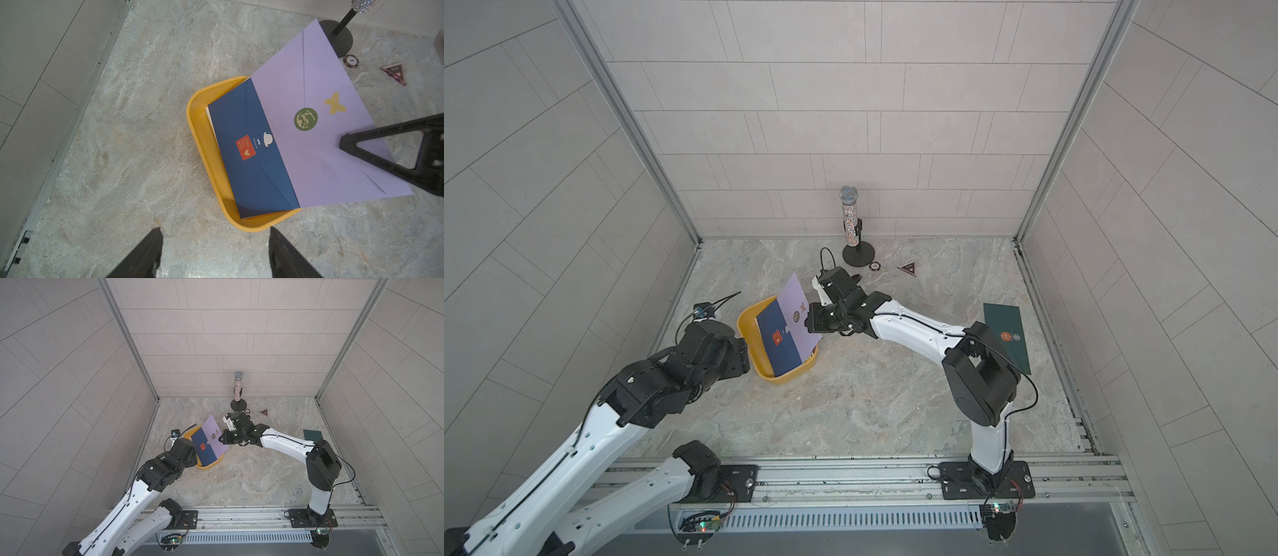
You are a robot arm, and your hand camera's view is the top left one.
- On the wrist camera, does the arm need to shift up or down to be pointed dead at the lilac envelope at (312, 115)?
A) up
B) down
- A
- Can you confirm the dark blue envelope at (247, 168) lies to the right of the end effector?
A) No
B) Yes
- B
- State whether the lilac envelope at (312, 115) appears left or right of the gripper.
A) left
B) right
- B
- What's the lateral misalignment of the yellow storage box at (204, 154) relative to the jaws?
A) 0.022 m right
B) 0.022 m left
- B
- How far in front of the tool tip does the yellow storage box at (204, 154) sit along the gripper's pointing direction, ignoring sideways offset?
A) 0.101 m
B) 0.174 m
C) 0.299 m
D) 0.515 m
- B
